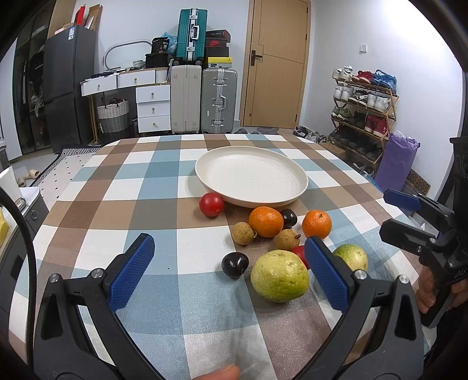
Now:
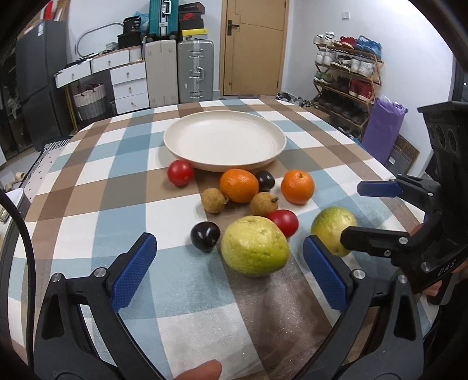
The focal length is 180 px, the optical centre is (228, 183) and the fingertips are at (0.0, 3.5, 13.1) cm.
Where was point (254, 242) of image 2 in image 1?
[283, 272]
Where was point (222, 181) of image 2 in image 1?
[251, 217]
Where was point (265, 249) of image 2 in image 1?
[291, 278]
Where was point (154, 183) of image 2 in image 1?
[185, 210]
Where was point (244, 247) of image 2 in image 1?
[274, 276]
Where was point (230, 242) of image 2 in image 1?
[262, 272]
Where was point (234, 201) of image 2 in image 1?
[261, 235]
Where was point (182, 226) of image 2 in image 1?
[212, 254]
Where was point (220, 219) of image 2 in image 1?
[247, 250]
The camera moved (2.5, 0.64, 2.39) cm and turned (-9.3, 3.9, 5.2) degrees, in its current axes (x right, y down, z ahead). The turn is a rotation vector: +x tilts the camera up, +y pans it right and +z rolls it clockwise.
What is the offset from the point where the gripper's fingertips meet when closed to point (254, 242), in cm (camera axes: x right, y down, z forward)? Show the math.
Match in image 1: (283, 272)
Lens distortion: too large to triangulate
Depth by eye ≈ 11.7 cm
Right of the camera ≈ 1.8 cm
Down from the camera ≈ 4.0 cm
Offset = (right, down, depth) − fingertips = (1.8, 4.0, 11.7) − (0.0, 3.5, 13.1) = (1.8, 0.5, -1.4) cm
Between the fingers? yes
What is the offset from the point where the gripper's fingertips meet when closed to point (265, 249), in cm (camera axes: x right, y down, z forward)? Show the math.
Match in image 1: (291, 278)
Lens distortion: too large to triangulate
Depth by eye ≈ 11.4 cm
Right of the camera ≈ 2.5 cm
Down from the camera ≈ 4.4 cm
Offset = (right, down, depth) − fingertips = (2.5, 4.4, 11.4) − (0.0, 3.5, 13.1) = (2.5, 0.9, -1.7) cm
Between the fingers? maybe
